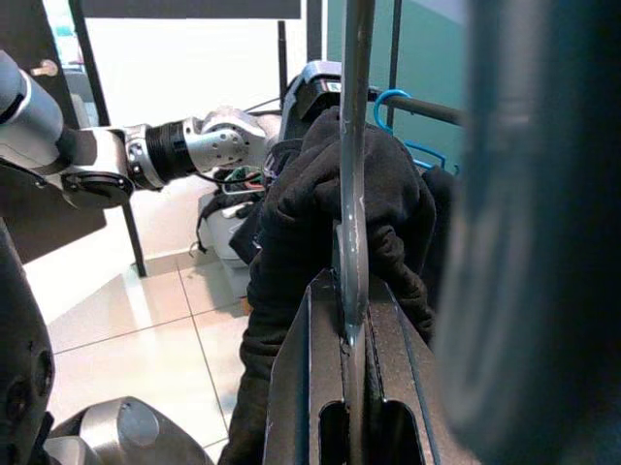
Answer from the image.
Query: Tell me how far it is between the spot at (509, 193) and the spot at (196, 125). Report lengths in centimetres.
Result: 38.4 cm
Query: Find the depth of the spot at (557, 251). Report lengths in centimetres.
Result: 7.4 cm
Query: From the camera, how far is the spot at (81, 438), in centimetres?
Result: 31.8 cm
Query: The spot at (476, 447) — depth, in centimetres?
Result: 6.3 cm
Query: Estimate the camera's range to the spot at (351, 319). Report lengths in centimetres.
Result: 7.5 cm
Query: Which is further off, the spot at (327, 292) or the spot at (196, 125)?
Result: The spot at (196, 125)
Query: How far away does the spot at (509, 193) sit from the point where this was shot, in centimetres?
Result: 8.3 cm
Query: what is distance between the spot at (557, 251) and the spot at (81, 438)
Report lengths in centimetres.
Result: 37.7 cm
